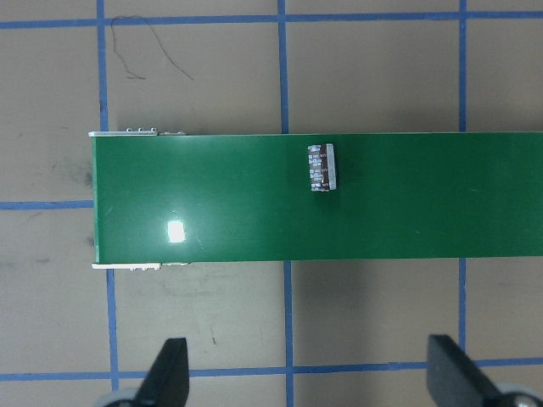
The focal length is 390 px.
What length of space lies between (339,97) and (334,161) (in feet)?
0.38

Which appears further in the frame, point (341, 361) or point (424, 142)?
point (341, 361)

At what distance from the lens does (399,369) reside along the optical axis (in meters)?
0.55

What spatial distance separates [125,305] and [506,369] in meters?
0.54

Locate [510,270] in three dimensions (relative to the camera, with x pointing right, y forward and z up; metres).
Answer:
(0.325, 0.540, -0.093)

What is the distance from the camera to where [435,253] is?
1.543 ft

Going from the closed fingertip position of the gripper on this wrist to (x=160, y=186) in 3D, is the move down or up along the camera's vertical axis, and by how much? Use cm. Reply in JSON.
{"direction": "up", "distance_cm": 7.7}

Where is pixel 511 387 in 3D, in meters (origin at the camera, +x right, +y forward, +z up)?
(0.331, 0.547, -0.259)

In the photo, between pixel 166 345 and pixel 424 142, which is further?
pixel 424 142

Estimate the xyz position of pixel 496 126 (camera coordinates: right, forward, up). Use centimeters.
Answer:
(30.2, 53.3, 10.4)

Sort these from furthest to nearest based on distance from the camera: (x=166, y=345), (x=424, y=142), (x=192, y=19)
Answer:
(x=192, y=19) > (x=424, y=142) > (x=166, y=345)

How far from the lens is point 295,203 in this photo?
1.527ft

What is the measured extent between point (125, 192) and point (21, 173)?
0.18 meters

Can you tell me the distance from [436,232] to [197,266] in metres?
0.31

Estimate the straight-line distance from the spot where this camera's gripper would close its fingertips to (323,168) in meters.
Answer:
0.30

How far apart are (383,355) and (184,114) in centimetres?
42.9

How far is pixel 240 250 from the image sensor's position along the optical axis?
46.7cm

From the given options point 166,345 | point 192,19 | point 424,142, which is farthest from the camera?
point 192,19

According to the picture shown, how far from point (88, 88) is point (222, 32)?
0.19 m

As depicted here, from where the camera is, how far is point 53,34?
52.0cm

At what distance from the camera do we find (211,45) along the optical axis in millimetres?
524

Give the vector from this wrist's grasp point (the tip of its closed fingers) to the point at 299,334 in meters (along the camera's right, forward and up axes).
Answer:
(0.022, 0.381, -0.123)

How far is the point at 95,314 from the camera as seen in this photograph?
21.14 inches

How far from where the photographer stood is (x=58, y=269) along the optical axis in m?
0.53

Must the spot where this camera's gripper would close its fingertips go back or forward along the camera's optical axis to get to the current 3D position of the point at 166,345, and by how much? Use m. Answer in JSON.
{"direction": "back", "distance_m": 0.022}

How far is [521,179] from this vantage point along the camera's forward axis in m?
0.47
